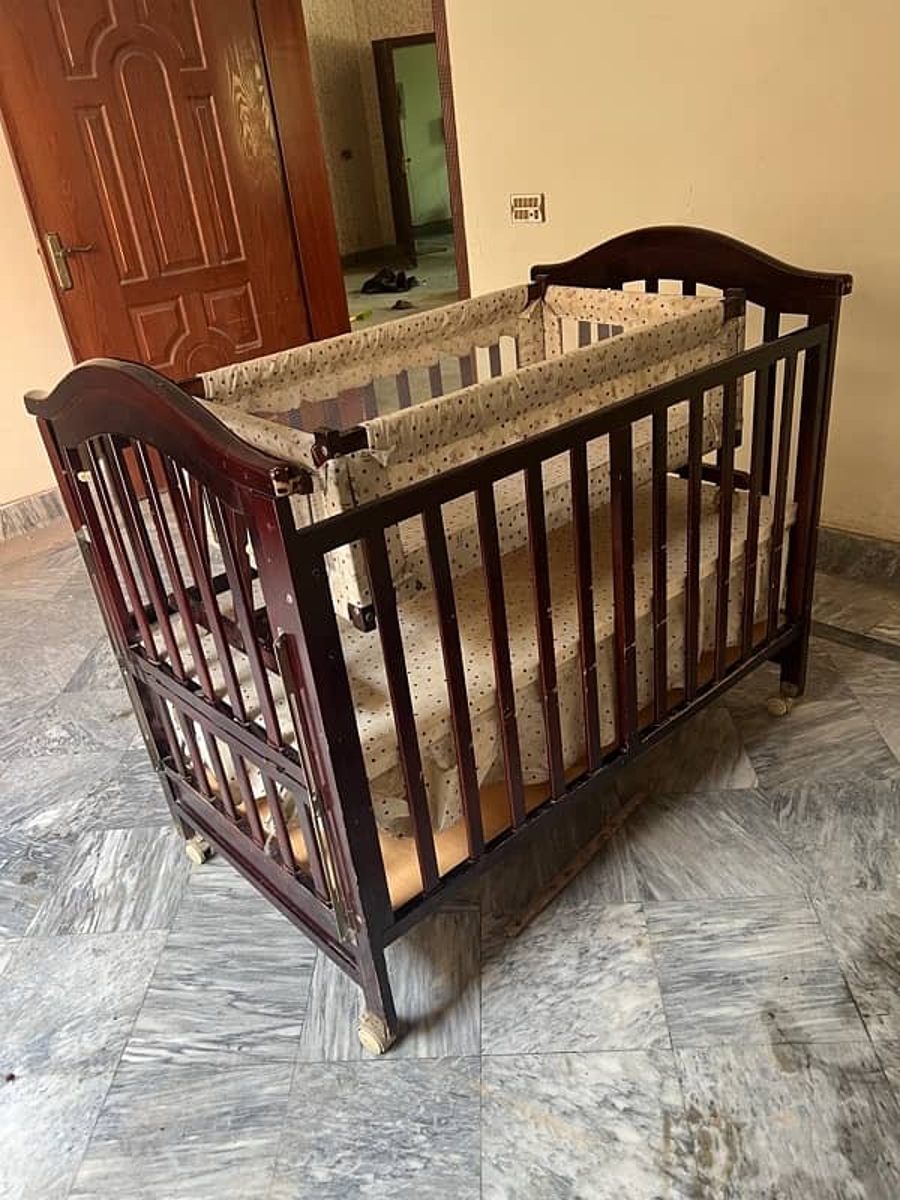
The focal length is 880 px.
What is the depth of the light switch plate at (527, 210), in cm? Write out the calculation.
Endpoints: (509, 208), (545, 208)
Actual span ≈ 11.1 cm
Apparent span = 545 − 509 = 36 px
Depth = focal length × actual span / apparent span = 880 × 11.1 / 36 = 271.3 cm
